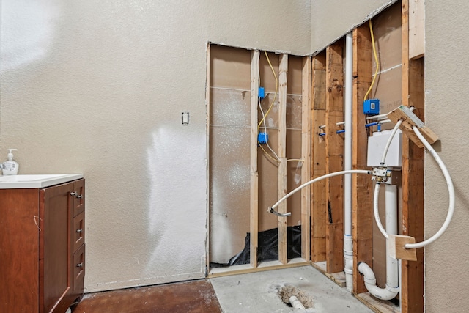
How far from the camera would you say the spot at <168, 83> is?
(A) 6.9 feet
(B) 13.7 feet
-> A
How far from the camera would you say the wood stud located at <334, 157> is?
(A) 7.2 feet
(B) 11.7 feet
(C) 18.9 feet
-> A
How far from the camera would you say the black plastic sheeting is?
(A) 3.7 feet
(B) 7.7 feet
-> B
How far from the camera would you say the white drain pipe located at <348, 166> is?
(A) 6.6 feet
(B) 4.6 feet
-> A
